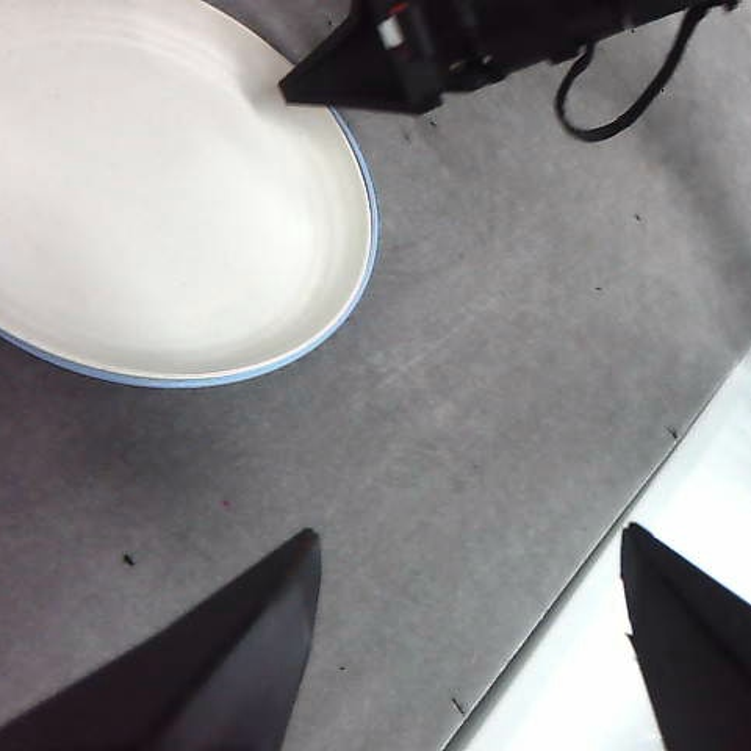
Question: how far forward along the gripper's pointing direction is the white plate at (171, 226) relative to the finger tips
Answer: About 218 mm along the axis.

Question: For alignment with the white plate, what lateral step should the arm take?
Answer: Approximately 136 mm to the left.

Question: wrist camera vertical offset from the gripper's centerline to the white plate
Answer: Move 22 mm up.

